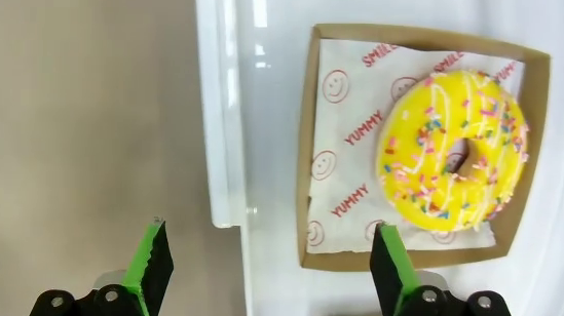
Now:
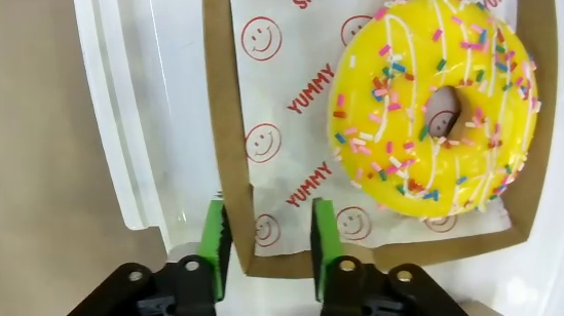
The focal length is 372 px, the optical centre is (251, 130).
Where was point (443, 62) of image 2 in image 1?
[466, 122]
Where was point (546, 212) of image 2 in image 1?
[522, 237]
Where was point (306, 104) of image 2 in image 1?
[358, 138]
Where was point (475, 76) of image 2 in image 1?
[485, 134]
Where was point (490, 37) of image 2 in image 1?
[500, 107]
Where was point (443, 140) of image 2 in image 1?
[455, 175]
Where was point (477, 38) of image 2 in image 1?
[491, 107]
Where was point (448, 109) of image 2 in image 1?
[458, 152]
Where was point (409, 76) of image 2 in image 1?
[442, 130]
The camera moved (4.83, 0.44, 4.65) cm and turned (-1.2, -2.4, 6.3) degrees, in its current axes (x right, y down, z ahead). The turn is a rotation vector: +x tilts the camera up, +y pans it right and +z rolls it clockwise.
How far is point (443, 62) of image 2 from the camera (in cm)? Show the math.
Same point in image 1: (466, 122)
Lens distortion: too large to triangulate
Depth by eye ≈ 11.9 cm
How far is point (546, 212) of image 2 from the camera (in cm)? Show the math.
Same point in image 1: (522, 237)
Lens distortion: too large to triangulate
Depth by eye ≈ 16.6 cm
